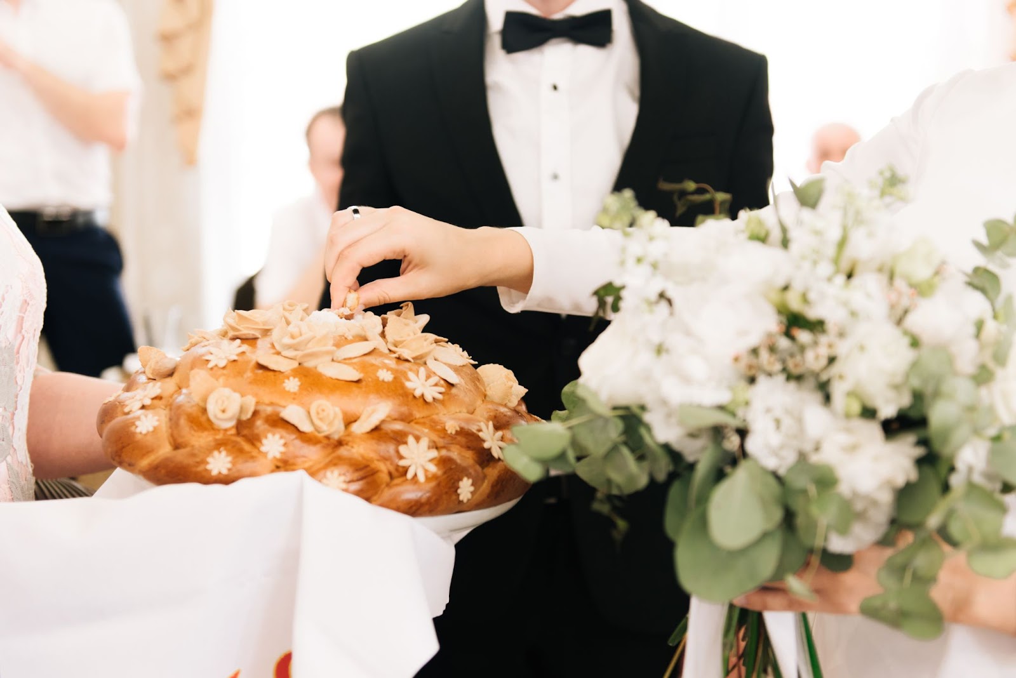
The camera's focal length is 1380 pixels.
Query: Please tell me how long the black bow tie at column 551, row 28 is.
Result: Roughly 0.12m
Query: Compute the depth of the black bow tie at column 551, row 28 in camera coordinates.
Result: Roughly 1.55m
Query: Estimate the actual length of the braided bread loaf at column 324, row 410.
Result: Roughly 0.31m
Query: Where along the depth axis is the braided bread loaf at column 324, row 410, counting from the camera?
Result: Roughly 0.98m
